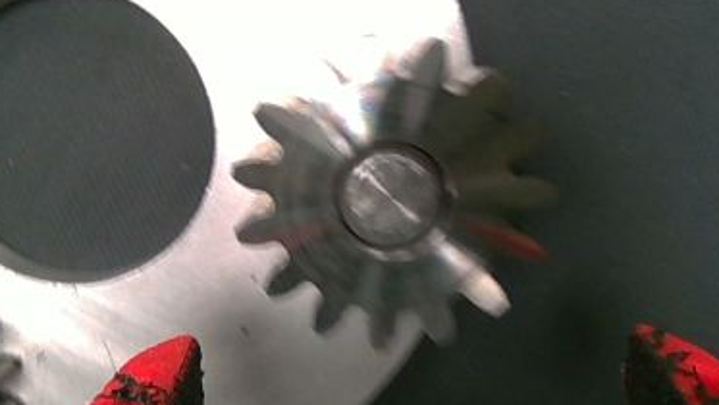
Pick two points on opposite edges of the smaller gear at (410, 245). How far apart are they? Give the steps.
Real size ≈ 3.7 cm
Opposite edges: (350, 87), (447, 342)
Size in the image = √((447 − 350)² + (342 − 87)²) = 273 px
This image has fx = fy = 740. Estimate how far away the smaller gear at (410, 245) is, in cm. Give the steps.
Depth = focal length × real size ÷ size in the image = 740 × 3.7 ÷ 273 = 10.0 cm
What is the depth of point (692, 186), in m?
0.13
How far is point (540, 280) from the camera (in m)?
0.13
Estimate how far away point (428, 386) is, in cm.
13.2
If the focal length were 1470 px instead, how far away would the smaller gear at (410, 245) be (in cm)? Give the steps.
Depth = focal length × real size ÷ size in the image = 1470 × 3.7 ÷ 273 = 19.9 cm
